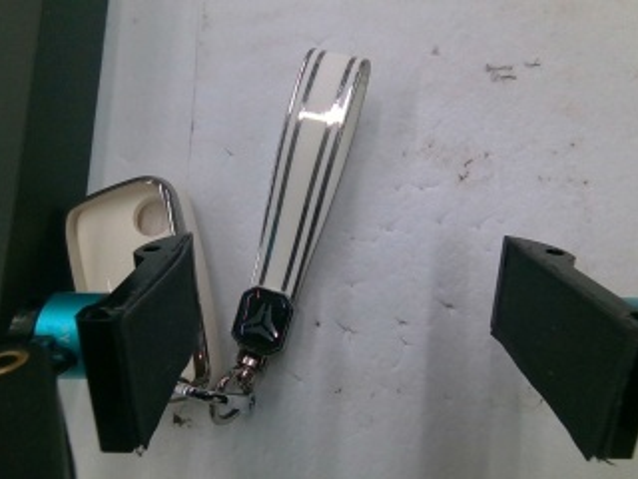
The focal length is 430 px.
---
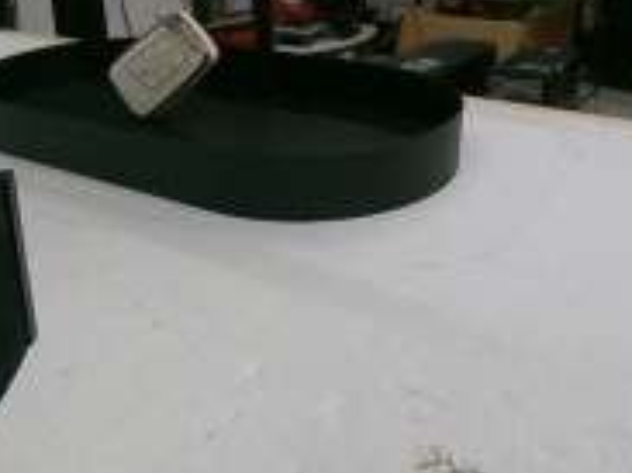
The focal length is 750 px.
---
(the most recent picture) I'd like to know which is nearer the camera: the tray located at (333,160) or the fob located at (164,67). I'd say the tray.
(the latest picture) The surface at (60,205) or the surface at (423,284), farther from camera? The more distant is the surface at (60,205).
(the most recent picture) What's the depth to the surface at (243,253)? Somewhere near 28.7 centimeters.
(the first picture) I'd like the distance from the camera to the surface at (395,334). The surface at (395,334) sits about 12.8 centimeters away.
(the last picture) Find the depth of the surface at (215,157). Close to 30.9 centimeters.
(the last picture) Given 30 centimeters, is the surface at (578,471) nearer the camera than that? Yes.
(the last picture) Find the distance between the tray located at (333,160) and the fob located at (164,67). 15.6 centimeters
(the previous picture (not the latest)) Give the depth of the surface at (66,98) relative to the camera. It's roughly 13.7 centimeters from the lens.
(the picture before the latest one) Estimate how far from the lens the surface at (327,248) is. Roughly 13.5 centimeters from the viewpoint.
